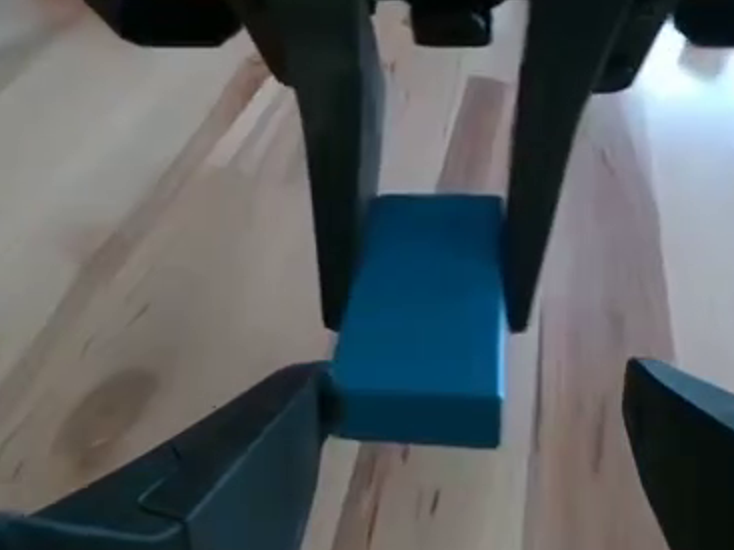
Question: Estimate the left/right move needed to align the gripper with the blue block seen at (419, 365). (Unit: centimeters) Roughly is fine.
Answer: left: 1 centimeter

